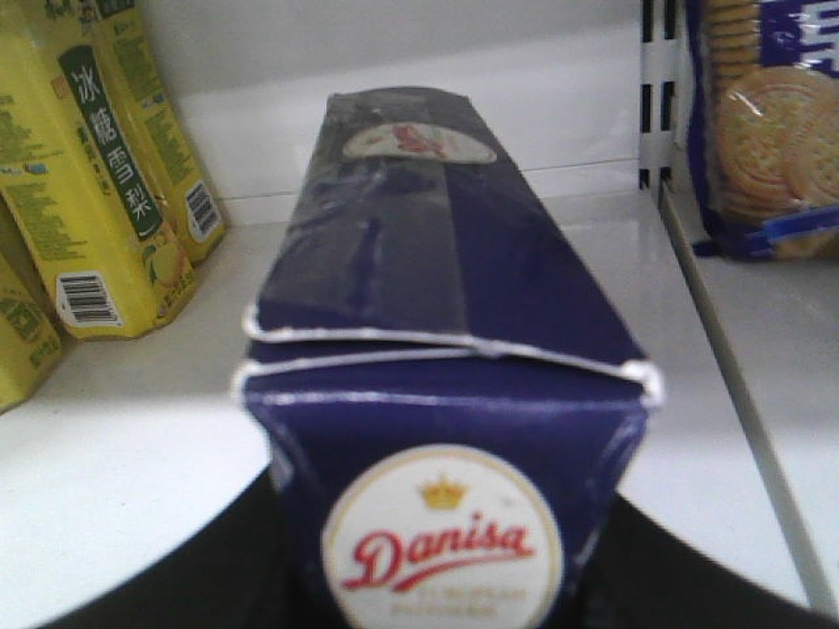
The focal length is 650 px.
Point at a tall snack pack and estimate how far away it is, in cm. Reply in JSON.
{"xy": [443, 380], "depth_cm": 6.3}
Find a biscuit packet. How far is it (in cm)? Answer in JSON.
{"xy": [764, 123], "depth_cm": 26.7}
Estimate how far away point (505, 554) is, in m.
0.07
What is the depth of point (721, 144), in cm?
28.3
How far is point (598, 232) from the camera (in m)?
0.35
